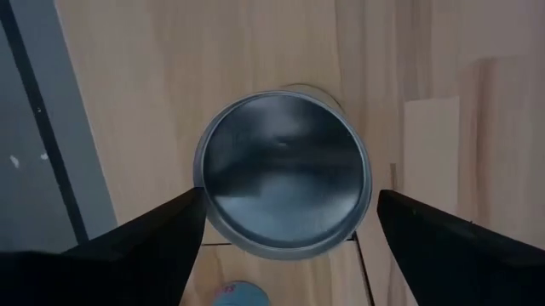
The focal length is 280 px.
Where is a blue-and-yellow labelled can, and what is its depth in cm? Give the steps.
Pixel: (239, 293)
Edges: (217, 293), (265, 293)
Span in pixels = 265 - 217 = 48 px
Real span ~ 5.0 cm
Distance = focal length * real span / span in pixels = 280 * 5.0 / 48 = 29.2 cm
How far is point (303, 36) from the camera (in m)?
0.18
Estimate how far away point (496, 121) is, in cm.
21.6
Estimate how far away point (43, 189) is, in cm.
122.4
